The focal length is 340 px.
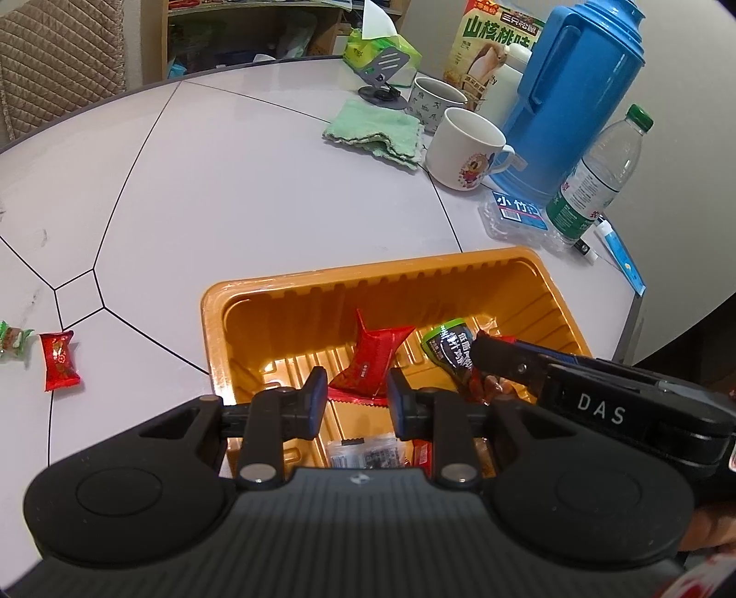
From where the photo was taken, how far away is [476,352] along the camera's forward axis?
19.0 centimetres

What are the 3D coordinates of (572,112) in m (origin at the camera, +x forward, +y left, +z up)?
(0.329, -0.269, 0.225)

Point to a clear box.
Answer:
(515, 216)

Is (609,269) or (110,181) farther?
(609,269)

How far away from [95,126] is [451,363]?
533 millimetres

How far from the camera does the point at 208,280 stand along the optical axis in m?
0.262

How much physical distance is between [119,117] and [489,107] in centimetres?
56.6

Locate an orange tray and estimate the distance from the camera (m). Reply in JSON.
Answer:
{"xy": [368, 272], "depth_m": 0.221}

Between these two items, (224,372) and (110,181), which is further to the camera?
(110,181)

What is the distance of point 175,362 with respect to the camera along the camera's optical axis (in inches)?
8.64

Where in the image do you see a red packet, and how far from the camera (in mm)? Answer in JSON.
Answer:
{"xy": [373, 359], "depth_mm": 219}

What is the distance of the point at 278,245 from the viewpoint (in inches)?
11.82

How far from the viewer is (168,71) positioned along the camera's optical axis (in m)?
0.708

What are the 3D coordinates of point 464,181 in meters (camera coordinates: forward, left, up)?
(0.390, -0.127, 0.133)

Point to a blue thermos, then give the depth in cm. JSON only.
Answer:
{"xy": [575, 92], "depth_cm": 30.9}

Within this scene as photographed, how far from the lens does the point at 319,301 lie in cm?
21.6

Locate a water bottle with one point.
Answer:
[598,180]

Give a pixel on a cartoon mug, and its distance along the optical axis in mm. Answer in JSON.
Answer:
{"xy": [465, 152], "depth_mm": 358}

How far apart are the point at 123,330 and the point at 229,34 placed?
4.385 feet

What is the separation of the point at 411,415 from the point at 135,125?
1.569 ft

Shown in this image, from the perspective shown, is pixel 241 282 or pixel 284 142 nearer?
pixel 241 282

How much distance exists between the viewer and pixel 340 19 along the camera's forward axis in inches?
35.24

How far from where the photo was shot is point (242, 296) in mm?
190
